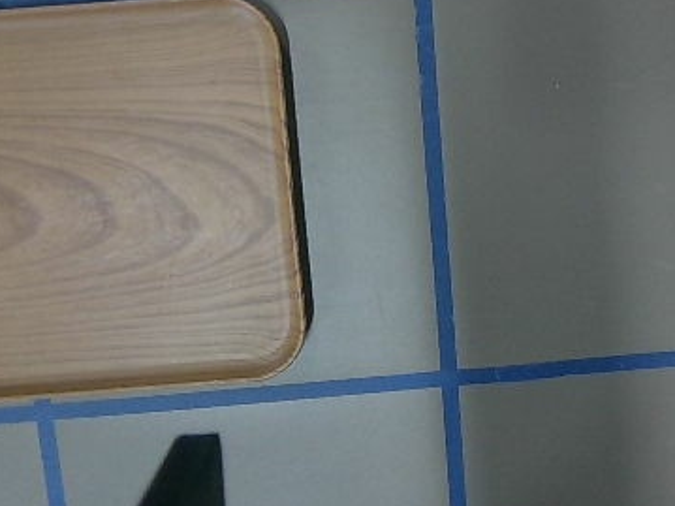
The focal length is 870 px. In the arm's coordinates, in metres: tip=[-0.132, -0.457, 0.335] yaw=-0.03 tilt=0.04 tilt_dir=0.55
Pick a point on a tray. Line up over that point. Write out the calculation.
Tray: pixel (53, 207)
Spot straight below the gripper: (422, 183)
Gap right in the picture ≈ -0.214 m
Gap up in the picture ≈ -0.008 m
Picture right, in the arm's axes = (cos(yaw), sin(yaw)) = (cos(-0.03), sin(-0.03)) = (1.000, -0.030)
Picture up, in the arm's axes = (-sin(yaw), cos(yaw)) = (0.030, 1.000)
Move = gap right * picture right + gap up * picture up = -0.214 * (1.000, -0.030) + (-0.008) * (0.030, 1.000) = (-0.214, -0.002) m
Target = tip + move = (-0.132, -0.457) + (-0.214, -0.002) = (-0.346, -0.459) m
Distance to move = sqrt((-0.214)^2 + (-0.002)^2) = 0.214 m
Lined up to begin with (within 0.02 m)? 0.214 >= 0.02, so no
